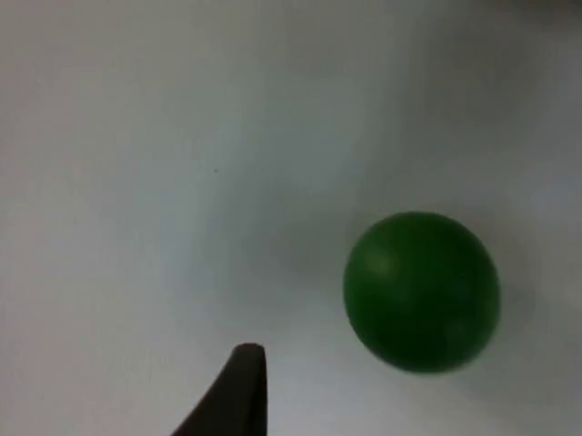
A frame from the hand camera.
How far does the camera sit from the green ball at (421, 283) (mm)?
141
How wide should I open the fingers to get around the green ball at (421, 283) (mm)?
42
